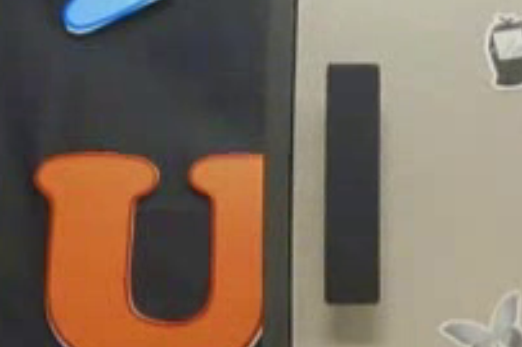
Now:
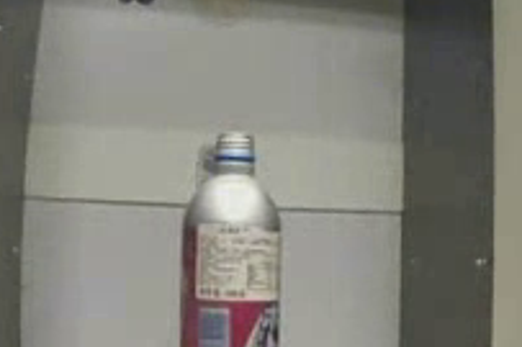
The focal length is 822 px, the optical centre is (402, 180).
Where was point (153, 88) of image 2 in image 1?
hidden
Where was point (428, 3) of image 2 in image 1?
out of view
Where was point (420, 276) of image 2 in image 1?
out of view
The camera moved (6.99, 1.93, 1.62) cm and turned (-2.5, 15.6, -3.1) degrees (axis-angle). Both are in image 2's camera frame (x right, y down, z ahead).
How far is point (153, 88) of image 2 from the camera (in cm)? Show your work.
Match in image 1: hidden, so can't triangulate
Depth ≈ 72.1 cm
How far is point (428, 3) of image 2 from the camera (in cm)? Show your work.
Match in image 1: out of view, so can't triangulate
Depth ≈ 71.9 cm
